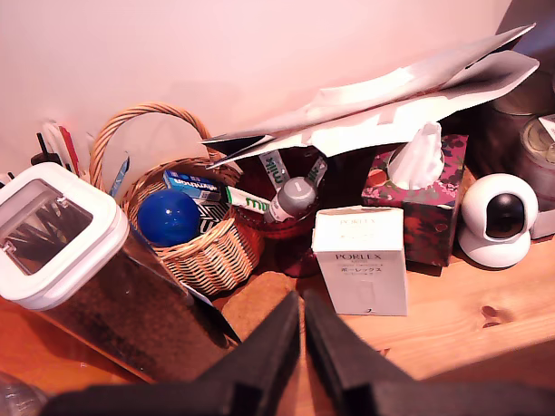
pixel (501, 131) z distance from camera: 52.5 centimetres
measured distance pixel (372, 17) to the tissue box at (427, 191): 22.8 centimetres
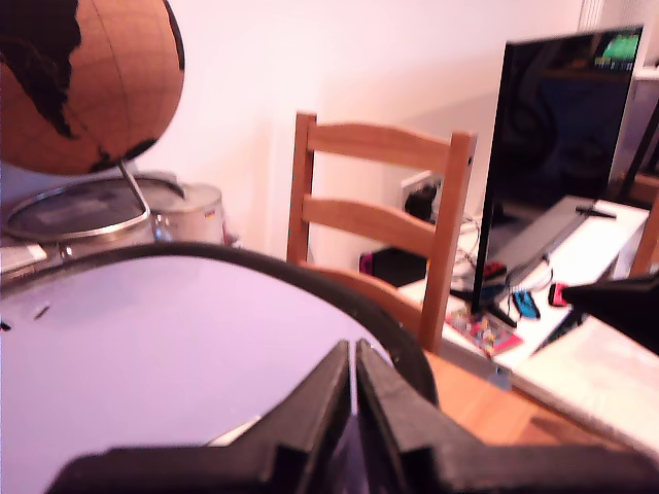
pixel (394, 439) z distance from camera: 8.0 centimetres
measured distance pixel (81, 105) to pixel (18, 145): 7.8 centimetres
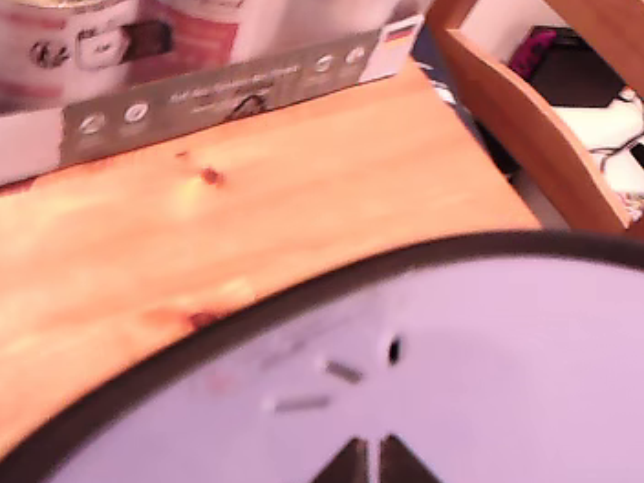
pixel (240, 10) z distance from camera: 47.0 centimetres
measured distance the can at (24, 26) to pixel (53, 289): 12.6 centimetres
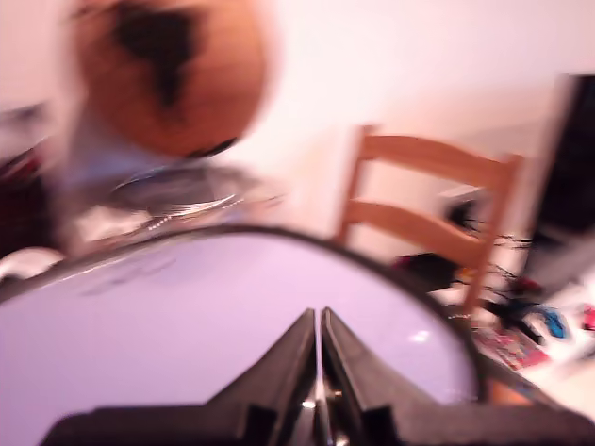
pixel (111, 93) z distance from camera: 48.0 centimetres
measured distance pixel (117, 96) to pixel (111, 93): 0.8 centimetres
